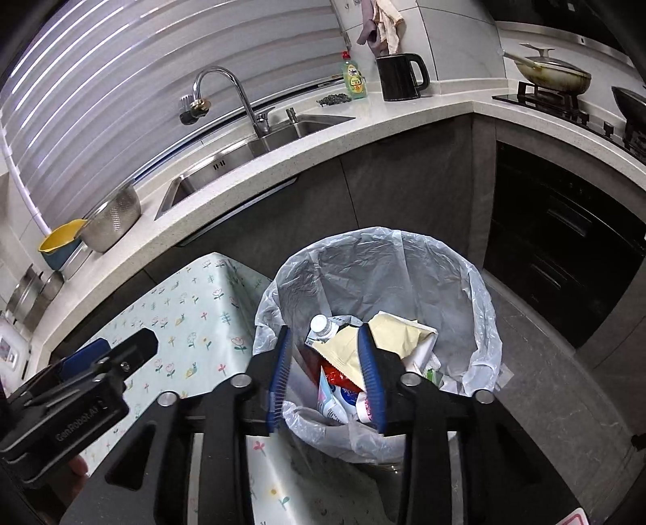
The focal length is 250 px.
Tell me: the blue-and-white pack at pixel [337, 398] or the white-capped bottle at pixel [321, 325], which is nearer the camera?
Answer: the blue-and-white pack
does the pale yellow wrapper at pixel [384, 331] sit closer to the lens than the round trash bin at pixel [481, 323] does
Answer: no
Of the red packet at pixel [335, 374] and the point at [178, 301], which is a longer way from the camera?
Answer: the point at [178, 301]
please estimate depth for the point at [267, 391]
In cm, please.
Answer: 7.3 cm
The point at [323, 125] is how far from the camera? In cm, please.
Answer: 68.4 cm
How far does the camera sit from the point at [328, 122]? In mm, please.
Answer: 667 mm
